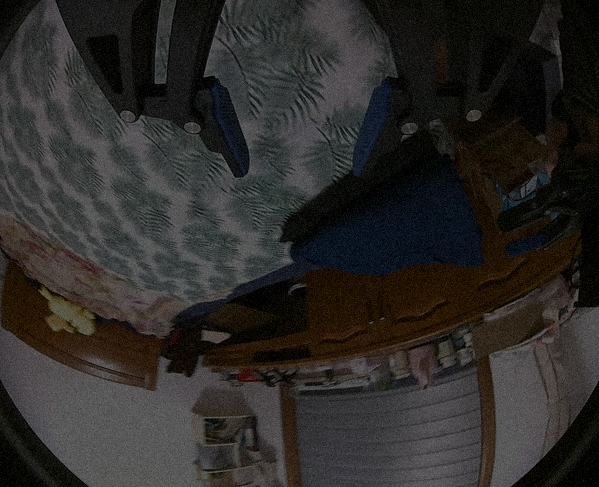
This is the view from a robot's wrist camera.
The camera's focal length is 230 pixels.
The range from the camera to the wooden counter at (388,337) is nine hundred two millimetres.
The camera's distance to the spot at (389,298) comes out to nine hundred eighty-two millimetres.
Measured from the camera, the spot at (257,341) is one thousand four hundred forty-four millimetres away.
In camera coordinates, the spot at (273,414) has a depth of one thousand five hundred sixty-seven millimetres.
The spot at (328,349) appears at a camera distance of one thousand eighty-one millimetres.
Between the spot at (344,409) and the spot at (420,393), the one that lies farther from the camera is the spot at (344,409).
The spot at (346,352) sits one thousand ten millimetres from the camera.
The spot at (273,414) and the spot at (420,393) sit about one thousand two hundred forty-four millimetres from each other.
